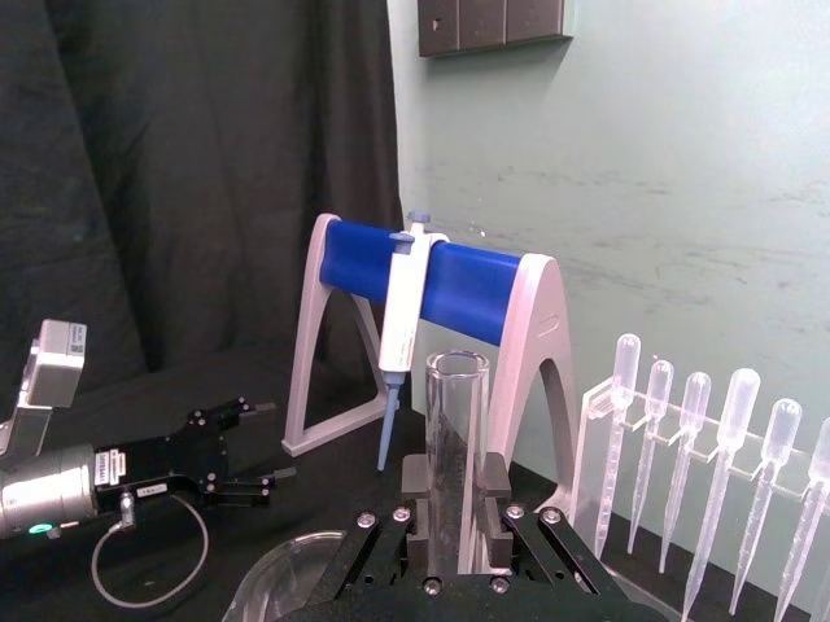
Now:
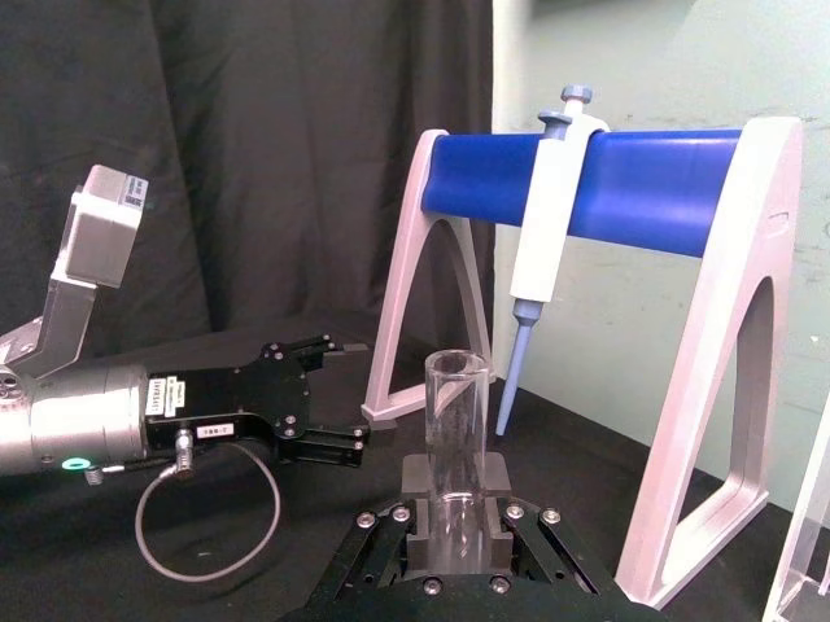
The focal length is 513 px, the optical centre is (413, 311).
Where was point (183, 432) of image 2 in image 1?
[126, 494]
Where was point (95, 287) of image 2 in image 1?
[50, 408]
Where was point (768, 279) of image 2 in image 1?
[549, 359]
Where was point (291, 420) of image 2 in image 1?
[212, 477]
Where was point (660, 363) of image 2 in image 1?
hidden
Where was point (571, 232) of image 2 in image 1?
[423, 317]
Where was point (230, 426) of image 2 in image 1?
[163, 485]
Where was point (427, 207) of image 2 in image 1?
[324, 280]
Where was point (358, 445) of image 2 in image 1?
[265, 491]
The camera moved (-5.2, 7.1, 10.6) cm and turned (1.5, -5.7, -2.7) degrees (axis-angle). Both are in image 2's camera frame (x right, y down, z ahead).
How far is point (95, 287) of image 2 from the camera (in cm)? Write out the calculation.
Same point in image 1: (50, 408)
Lens distortion: small
With the camera's turn undone = (50, 408) rotated by (-1.5, 5.7, 2.7) degrees = (116, 400)
Parallax in y = 400 - 287 = 113 px
Pixels from centre = 400 - 311 = 89 px
Depth = (focal length * move down - pixels from centre * move ahead) / parallax = (513 * 7.1 - 89 * 10.6) / 113 = (3642.3 - 943.4) / 113 = 2698.9 / 113 = 23.9 cm
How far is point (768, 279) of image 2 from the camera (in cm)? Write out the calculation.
Same point in image 1: (549, 359)
Lens distortion: small
With the camera's turn undone = (549, 359) rotated by (-1.5, 5.7, 2.7) degrees = (603, 382)
Parallax in x = 603 - 768 = -165 px
Pixels from centre = 603 - 413 = 190 px
Depth = (focal length * move right - pixels from centre * move ahead) / parallax = (513 * (-5.2) - 190 * 10.6) / (-165) = (-2667.6 - 2014) / (-165) = -4681.6 / (-165) = 28.4 cm
